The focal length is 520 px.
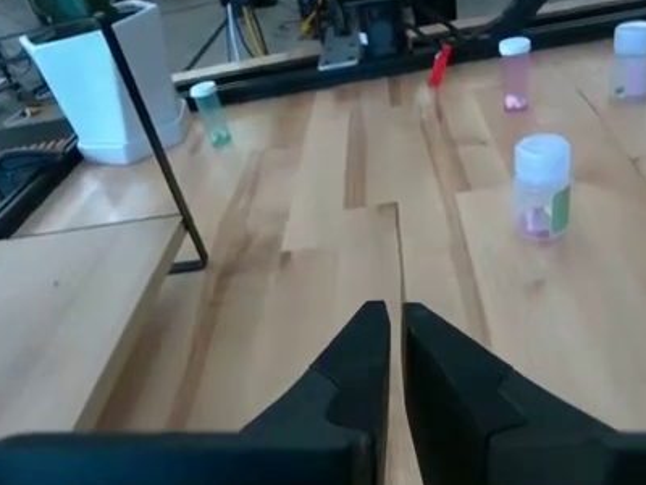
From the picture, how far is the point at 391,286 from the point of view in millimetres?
329

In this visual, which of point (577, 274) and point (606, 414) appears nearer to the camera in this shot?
point (606, 414)

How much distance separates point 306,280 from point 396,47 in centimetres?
38.9

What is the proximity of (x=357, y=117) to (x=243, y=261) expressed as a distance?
0.235 meters

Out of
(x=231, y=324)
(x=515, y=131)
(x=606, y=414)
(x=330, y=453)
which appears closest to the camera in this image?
(x=330, y=453)

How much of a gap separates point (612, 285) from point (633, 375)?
6.4cm

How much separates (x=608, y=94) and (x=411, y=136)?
18.8 centimetres

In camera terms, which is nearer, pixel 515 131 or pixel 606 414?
pixel 606 414

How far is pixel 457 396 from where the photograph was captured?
0.216 feet

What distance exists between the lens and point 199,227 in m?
0.439

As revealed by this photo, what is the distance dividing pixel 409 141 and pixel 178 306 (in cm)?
25.3

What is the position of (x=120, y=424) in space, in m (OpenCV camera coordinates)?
(-0.109, 0.098, 0.288)

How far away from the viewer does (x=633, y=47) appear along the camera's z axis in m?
0.433

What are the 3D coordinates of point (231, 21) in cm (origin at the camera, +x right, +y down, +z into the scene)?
(-19.1, -46.2, 109.4)

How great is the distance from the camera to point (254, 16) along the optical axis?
110.8 centimetres

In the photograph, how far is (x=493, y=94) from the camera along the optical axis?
519 millimetres

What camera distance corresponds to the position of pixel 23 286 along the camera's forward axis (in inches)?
13.26

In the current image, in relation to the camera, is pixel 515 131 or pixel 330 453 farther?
pixel 515 131

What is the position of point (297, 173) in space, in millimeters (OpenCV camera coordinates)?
(-22, -62, 476)

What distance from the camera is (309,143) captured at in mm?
521

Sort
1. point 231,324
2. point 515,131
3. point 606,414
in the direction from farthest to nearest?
point 515,131
point 231,324
point 606,414

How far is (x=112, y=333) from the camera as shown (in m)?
0.281

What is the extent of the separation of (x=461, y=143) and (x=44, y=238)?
0.341m
